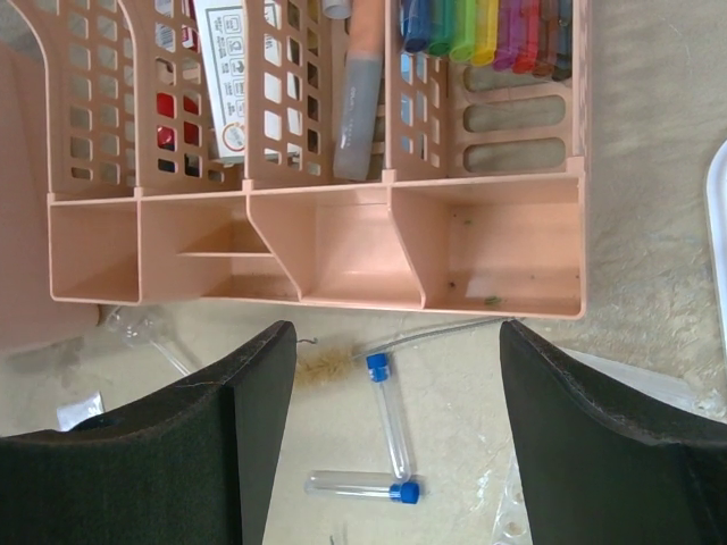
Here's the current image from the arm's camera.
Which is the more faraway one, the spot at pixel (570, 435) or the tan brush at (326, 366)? tan brush at (326, 366)
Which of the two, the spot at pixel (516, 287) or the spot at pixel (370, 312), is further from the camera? spot at pixel (370, 312)
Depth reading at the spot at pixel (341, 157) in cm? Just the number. 31.4
